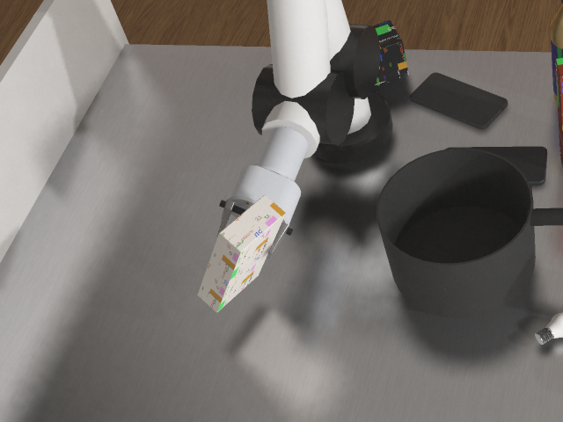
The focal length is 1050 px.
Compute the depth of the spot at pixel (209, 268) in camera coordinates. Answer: about 1.34m
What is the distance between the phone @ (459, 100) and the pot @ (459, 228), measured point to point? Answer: about 0.25m
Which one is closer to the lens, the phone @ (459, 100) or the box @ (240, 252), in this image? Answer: the box
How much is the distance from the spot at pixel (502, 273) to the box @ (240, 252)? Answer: about 0.33m
